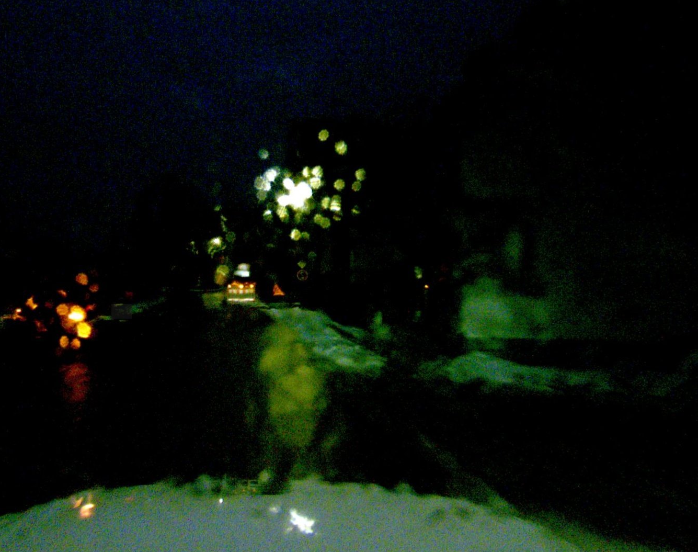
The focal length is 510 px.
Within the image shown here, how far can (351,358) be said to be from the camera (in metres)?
10.0

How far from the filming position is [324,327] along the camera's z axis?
56.0ft

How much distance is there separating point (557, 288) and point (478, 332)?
1.75 m

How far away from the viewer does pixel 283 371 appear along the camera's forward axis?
8943 millimetres

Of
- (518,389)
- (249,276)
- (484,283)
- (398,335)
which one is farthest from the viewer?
(249,276)

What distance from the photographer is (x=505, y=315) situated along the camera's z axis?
1089 centimetres

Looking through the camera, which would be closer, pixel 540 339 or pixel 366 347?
pixel 540 339

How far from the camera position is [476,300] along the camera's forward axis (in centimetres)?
1089

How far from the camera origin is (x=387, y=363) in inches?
398

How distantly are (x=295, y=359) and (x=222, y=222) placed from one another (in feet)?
93.2

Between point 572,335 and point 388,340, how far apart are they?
4527mm

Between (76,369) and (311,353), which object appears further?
(311,353)

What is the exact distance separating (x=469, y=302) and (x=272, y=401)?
5311 mm

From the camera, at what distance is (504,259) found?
432 inches

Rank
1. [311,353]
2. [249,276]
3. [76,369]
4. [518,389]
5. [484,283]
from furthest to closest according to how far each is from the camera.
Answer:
[249,276] → [311,353] → [484,283] → [76,369] → [518,389]

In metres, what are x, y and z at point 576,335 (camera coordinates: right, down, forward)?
(4.33, 1.16, 11.02)

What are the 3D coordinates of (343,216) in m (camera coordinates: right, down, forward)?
(-0.44, -3.90, 34.28)

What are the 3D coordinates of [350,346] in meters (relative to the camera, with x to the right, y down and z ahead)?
(0.01, 1.58, 11.76)

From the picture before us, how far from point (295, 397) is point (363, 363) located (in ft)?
9.88

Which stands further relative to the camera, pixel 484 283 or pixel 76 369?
pixel 484 283

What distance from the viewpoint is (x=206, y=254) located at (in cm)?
3715

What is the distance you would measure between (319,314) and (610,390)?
14.9 meters

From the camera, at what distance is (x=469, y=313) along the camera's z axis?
425 inches
